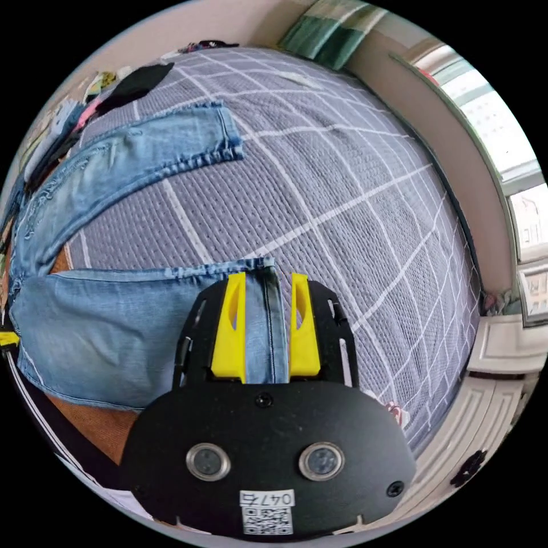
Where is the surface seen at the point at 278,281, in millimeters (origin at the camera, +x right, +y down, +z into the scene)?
(4, 5, 211)

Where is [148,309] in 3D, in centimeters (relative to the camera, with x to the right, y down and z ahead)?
(-16.2, 4.0, 16.4)

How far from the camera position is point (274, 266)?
210mm

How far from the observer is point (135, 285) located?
0.161 meters

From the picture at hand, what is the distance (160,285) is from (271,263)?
0.488ft

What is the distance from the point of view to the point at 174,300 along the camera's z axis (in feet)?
0.577

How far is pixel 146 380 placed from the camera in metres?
0.151

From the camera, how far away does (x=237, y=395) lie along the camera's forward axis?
0.149 ft

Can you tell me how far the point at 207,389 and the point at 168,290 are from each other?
171 mm

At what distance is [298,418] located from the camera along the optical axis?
0.130 ft

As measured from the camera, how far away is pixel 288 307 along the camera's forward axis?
0.218m

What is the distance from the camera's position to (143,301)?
0.163m

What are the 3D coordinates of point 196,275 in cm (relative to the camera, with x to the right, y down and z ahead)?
(-9.9, -0.3, 18.6)

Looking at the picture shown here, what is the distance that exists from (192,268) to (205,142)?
8.17 inches

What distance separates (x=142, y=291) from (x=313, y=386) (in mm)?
219

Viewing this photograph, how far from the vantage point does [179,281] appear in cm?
18.0
